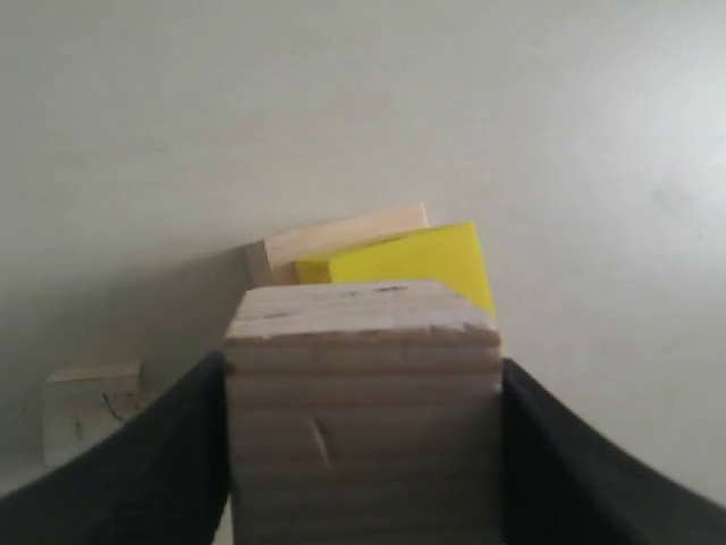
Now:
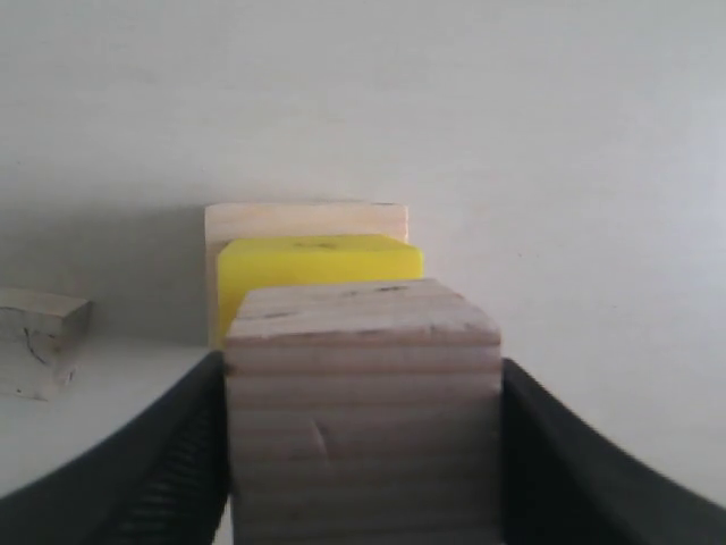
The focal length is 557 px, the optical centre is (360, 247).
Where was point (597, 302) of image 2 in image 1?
[560, 258]
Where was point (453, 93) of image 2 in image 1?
[410, 112]
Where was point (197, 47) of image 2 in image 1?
[190, 113]
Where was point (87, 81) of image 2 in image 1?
[98, 162]
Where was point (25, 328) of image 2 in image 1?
[104, 394]
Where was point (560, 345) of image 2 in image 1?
[542, 300]
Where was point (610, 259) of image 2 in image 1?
[561, 220]
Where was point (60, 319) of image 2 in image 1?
[136, 377]
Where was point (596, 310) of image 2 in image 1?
[561, 264]
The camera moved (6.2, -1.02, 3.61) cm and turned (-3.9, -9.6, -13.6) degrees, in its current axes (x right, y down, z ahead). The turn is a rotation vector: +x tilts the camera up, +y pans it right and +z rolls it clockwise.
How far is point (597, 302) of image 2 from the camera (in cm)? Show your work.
Same point in image 1: (560, 258)
Lens distortion: small
Without the rotation = (560, 258) rotated by (3.9, 9.6, 13.6) degrees = (667, 282)
Shift in x = 667 - 597 = 70 px
Pixels from centre = 667 - 360 = 307 px
Depth = (focal length × move right - pixels from centre × move ahead) / shift = (557 × 6.2 - 307 × 3.61) / 70 = (3453.4 - 1108.27) / 70 = 2345.13 / 70 = 33.5 cm
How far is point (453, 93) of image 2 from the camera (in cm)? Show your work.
Same point in image 1: (410, 112)
Lens distortion: small
Without the rotation = (410, 112) rotated by (3.9, 9.6, 13.6) degrees = (545, 94)
Shift in x = 545 - 453 = 92 px
Pixels from centre = 545 - 360 = 185 px
Depth = (focal length × move right - pixels from centre × move ahead) / shift = (557 × 6.2 - 185 × 3.61) / 92 = (3453.4 - 667.85) / 92 = 2785.55 / 92 = 30.3 cm
